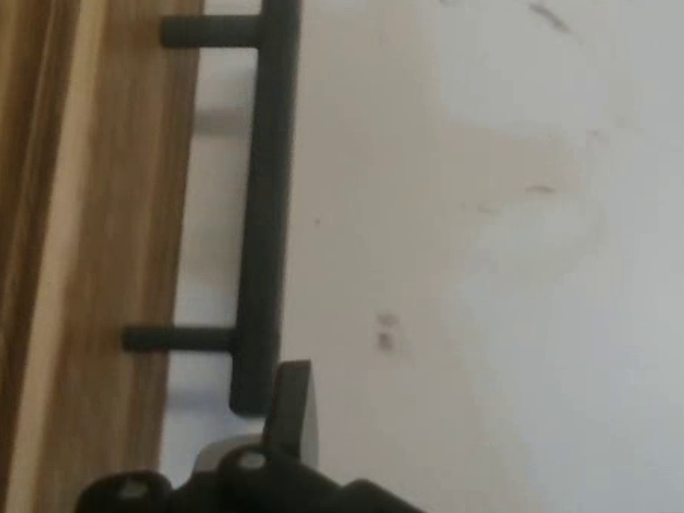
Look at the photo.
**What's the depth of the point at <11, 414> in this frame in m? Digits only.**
0.267

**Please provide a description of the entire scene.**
A dark bar handle with two posts is attached to a brown wood-grained surface on the left side of the view. A pale surface with scattered dark marks and smudges fills most of the remainder. Parts of a dark gripper are visible along the bottom edge.

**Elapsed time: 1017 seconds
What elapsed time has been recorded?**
1017 seconds

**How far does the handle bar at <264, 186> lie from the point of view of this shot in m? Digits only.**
0.339

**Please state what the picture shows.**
The picture shows a dark bar handle mounted on a wood-grained surface, with part of a dark gripper at the bottom edge and a pale, marked surface behind.

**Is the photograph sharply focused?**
No, the photograph appears somewhat blurry and lacks fine detail.

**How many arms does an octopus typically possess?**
An octopus typically possesses eight arms.

